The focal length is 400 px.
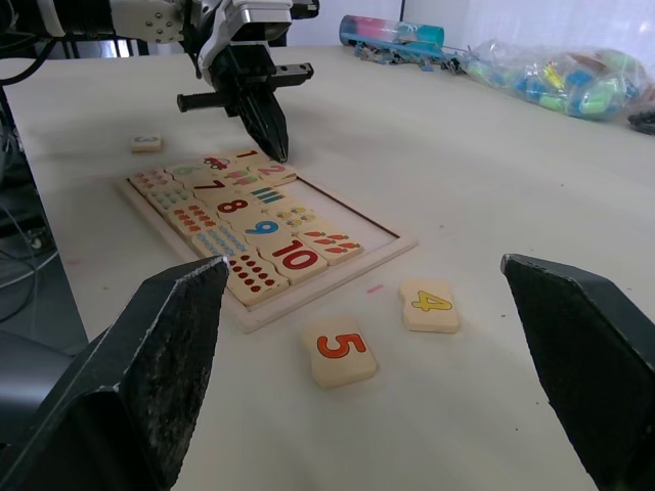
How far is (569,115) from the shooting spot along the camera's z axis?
0.534 meters

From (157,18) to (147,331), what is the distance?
0.391 metres

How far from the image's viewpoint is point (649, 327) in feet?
0.206

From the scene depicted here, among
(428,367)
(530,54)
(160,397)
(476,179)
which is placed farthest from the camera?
(530,54)

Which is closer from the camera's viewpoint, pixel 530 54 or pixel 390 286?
pixel 390 286

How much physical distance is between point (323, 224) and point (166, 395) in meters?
0.207

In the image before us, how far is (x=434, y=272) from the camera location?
0.770 feet

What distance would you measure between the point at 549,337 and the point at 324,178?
264mm

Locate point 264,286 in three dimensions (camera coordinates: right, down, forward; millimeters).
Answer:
(-32, 23, 211)

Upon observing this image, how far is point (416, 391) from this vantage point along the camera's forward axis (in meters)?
0.168

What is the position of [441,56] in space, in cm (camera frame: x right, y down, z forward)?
(22.2, -35.7, 75.6)

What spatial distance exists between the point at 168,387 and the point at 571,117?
0.618 m

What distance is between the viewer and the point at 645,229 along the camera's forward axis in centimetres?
28.6

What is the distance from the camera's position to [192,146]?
0.378m

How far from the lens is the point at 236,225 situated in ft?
0.855

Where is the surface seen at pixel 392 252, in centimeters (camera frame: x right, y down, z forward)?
(4.1, 0.5, 24.8)

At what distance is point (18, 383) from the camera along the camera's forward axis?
34.5cm

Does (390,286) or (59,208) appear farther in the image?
(59,208)

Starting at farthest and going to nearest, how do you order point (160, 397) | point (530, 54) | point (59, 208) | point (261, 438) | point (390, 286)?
point (530, 54) > point (59, 208) > point (390, 286) > point (261, 438) > point (160, 397)

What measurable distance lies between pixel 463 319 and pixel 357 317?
5.4cm

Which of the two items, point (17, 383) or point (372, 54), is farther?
point (372, 54)

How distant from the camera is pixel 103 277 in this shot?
0.719ft

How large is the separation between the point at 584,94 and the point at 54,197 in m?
0.607
